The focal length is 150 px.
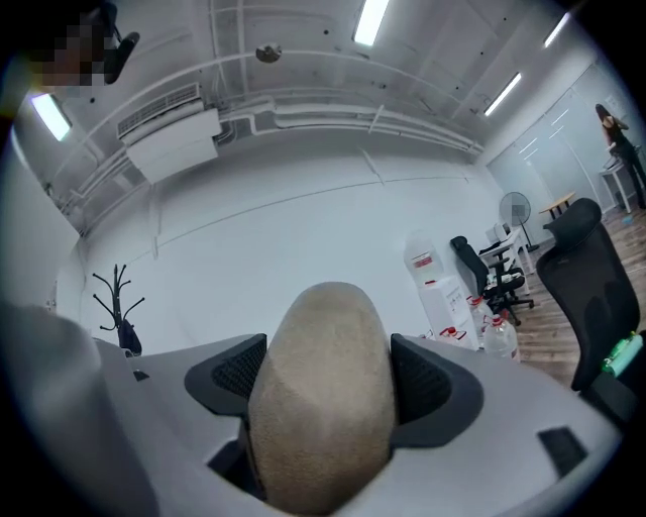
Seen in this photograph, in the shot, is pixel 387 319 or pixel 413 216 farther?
pixel 413 216

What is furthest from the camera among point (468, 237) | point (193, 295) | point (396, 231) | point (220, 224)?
point (468, 237)

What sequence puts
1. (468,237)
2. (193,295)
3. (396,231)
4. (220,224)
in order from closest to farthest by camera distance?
1. (193,295)
2. (220,224)
3. (396,231)
4. (468,237)

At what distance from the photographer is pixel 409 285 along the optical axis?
1.475 metres

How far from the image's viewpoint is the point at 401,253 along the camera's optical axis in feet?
5.120

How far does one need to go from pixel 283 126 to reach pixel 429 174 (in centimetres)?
239.7

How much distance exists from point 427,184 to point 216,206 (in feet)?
9.551

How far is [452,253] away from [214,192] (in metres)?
3.038

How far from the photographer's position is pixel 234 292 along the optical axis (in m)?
1.188

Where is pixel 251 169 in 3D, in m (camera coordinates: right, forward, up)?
(-0.881, 1.570, 1.080)

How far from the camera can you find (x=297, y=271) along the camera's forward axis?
132.8cm

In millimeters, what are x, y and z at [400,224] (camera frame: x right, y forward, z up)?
(866, 1673, 413)

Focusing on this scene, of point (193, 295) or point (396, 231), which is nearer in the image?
point (193, 295)

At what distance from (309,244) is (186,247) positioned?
123.4 centimetres

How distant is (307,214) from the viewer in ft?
4.934

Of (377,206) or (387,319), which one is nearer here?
(387,319)

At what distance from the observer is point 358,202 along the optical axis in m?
1.659

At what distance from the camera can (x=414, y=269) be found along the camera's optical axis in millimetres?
1483

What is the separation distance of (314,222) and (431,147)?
3381 mm

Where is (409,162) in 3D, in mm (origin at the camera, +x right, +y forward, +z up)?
(1388, 2131, 1636)

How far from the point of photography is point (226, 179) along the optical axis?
148.0cm

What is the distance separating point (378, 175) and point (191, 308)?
2585 mm

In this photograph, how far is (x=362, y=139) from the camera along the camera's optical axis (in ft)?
6.831
